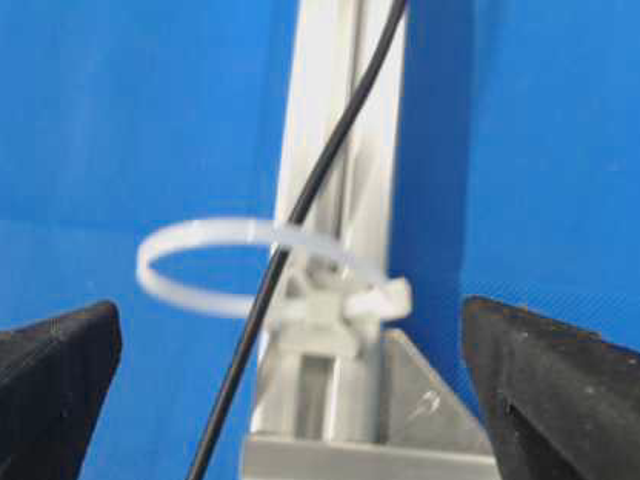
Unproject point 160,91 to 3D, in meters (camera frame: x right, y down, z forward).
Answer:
(-0.047, -0.044, 0.296)

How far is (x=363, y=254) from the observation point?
24.9cm

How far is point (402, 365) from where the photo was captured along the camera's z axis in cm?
24.1

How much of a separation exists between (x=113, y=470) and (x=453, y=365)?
0.305 feet

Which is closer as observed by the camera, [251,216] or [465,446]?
[465,446]

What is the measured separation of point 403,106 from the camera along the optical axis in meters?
0.296

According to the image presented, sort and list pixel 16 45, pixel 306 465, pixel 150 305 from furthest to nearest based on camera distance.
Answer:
pixel 16 45 → pixel 150 305 → pixel 306 465

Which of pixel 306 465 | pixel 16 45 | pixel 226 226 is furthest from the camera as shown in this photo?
pixel 16 45

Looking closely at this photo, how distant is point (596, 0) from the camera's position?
31.0cm

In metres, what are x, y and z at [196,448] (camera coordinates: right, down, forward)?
(-0.032, 0.054, 0.256)

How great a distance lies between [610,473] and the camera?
0.095 meters

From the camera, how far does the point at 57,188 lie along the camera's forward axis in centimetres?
28.4

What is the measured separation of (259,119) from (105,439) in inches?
3.99

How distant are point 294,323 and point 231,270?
45 millimetres

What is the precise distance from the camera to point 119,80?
0.975 feet

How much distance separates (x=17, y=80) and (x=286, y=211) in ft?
0.334

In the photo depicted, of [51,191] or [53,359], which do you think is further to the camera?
[51,191]

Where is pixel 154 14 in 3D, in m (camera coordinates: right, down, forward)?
(-0.050, -0.068, 0.306)

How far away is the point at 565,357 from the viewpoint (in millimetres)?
113

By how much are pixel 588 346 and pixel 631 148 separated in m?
0.187

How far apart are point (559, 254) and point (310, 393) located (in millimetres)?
87

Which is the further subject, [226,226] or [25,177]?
[25,177]

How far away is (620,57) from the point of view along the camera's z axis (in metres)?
0.303
